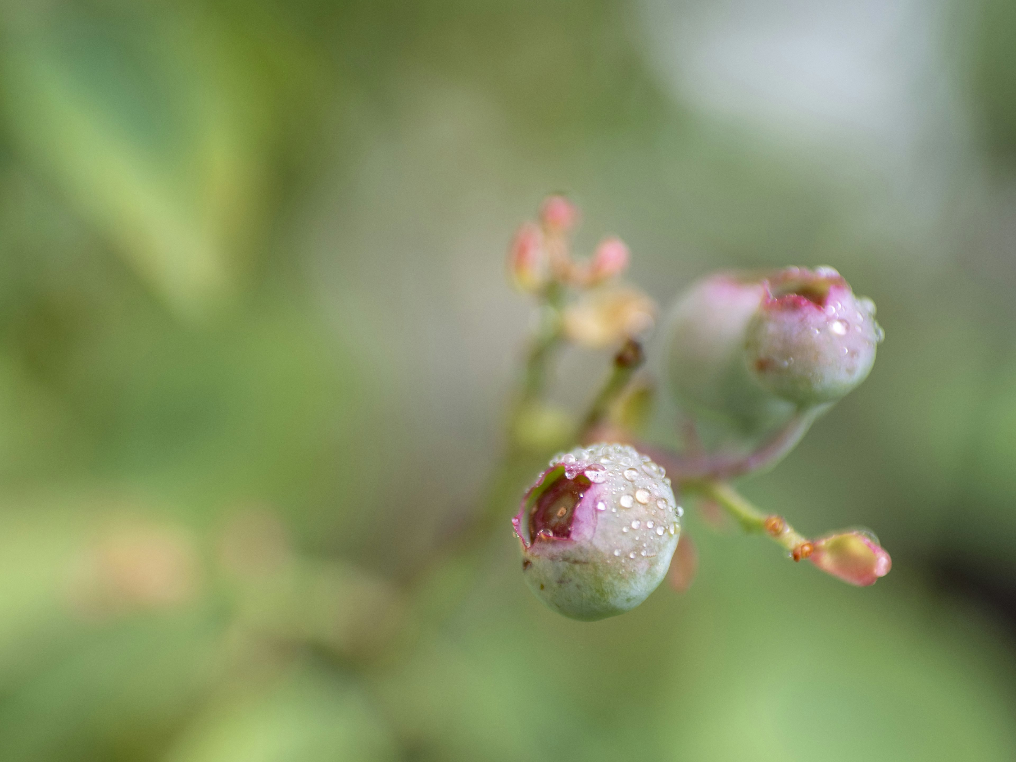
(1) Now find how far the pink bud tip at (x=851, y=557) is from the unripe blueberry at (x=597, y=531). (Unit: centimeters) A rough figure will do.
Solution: 2
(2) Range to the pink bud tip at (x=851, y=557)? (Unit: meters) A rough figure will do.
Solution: 0.07
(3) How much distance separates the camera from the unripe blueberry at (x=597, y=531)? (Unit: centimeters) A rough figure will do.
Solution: 6
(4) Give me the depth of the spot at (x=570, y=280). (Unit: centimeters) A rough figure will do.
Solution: 8
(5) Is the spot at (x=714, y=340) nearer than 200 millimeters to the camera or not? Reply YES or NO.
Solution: YES.
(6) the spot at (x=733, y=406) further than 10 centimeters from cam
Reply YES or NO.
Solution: NO.
